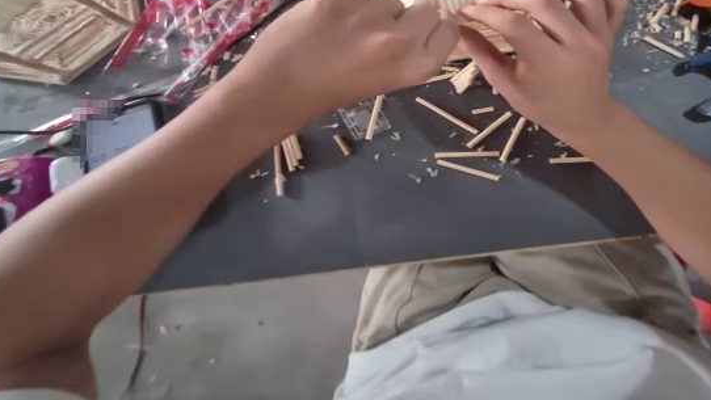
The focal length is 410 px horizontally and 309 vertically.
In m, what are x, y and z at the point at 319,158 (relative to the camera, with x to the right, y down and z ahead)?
(-0.031, -0.049, 0.377)

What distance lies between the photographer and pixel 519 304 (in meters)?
0.415

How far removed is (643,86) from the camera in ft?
0.965

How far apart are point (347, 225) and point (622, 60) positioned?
303 mm

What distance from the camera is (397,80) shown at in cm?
19.6

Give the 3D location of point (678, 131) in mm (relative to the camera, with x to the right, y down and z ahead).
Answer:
(266, -67, 296)

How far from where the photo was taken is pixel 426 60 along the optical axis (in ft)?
0.623

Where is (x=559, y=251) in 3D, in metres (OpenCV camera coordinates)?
(0.186, 0.062, 0.386)

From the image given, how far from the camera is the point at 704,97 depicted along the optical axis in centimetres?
28.1

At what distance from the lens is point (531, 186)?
32.5 centimetres

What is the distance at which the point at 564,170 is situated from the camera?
0.315 meters

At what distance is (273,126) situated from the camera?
0.741 feet

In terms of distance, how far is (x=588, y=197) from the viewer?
0.313 m
